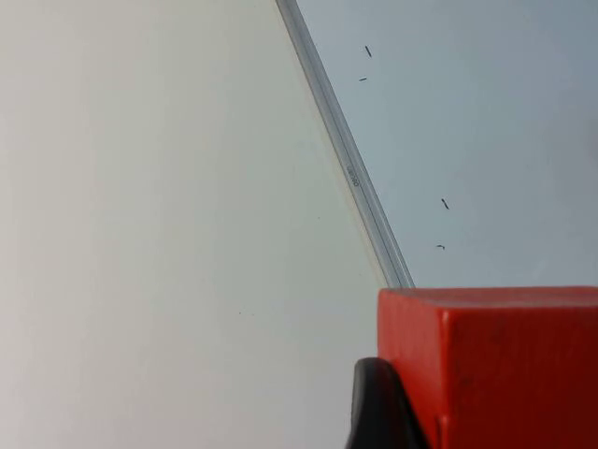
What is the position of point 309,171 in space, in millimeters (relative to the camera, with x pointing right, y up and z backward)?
(6, 55, -496)

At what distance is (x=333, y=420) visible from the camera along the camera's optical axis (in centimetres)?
39.1

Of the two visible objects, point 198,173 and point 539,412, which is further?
point 198,173

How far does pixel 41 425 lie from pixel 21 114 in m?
0.274

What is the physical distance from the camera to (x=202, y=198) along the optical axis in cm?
47.5

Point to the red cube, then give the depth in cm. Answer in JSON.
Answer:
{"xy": [495, 369], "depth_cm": 9.3}

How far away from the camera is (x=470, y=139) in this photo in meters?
0.521

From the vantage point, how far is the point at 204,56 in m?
0.559

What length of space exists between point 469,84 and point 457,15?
0.331 feet

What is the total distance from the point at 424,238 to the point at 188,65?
28.0 centimetres

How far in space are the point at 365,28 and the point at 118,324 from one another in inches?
14.96

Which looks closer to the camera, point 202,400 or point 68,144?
point 202,400

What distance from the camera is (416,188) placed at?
0.489 meters

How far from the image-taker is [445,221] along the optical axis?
47.4 cm

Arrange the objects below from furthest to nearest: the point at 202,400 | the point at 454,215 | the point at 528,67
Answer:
the point at 528,67, the point at 454,215, the point at 202,400

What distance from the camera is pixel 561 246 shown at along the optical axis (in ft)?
1.538

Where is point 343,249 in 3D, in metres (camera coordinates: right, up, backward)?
(0.033, -0.012, -0.459)

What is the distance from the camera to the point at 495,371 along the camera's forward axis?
0.093 meters
